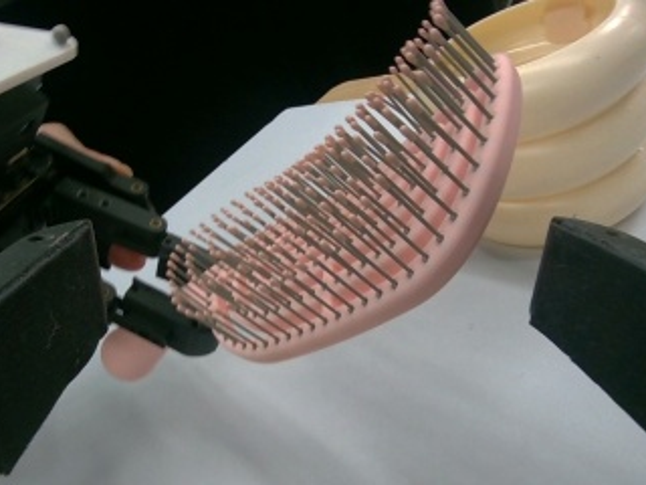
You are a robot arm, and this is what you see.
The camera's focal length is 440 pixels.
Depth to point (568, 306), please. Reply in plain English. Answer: As far as I can tell, point (568, 306) is 8.9 cm from the camera.
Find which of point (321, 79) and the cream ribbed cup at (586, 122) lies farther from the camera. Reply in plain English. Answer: When point (321, 79) and the cream ribbed cup at (586, 122) are compared by camera distance, the farther is point (321, 79).
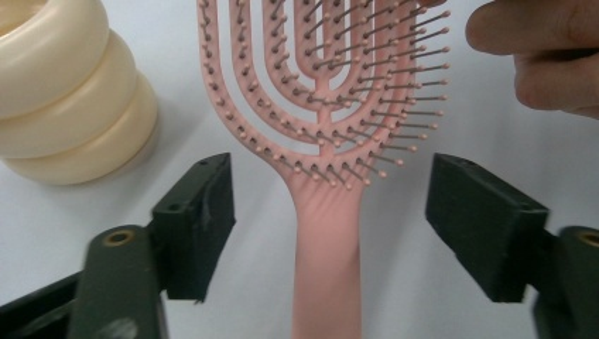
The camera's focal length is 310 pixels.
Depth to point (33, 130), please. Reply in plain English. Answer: As far as I can tell, point (33, 130) is 16.0 cm from the camera.
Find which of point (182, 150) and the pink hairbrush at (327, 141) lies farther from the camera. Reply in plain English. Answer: When point (182, 150) and the pink hairbrush at (327, 141) are compared by camera distance, the farther is point (182, 150).
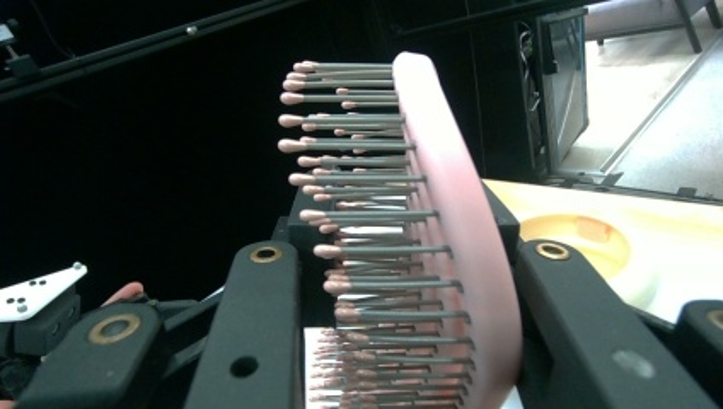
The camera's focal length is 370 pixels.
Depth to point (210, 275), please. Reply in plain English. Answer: As far as I can tell, point (210, 275) is 120.5 cm from the camera.
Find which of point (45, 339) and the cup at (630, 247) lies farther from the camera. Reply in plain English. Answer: When point (45, 339) and the cup at (630, 247) are compared by camera distance, the farther is point (45, 339).
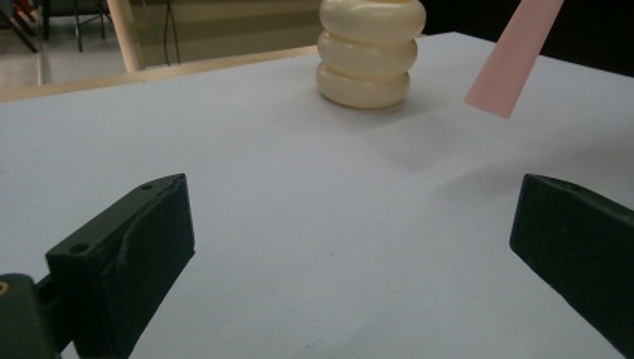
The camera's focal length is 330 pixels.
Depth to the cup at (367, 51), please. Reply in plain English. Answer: As far as I can tell, the cup at (367, 51) is 30.0 cm from the camera.
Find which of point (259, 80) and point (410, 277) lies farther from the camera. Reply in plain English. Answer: When point (259, 80) and point (410, 277) are compared by camera distance, the farther is point (259, 80).
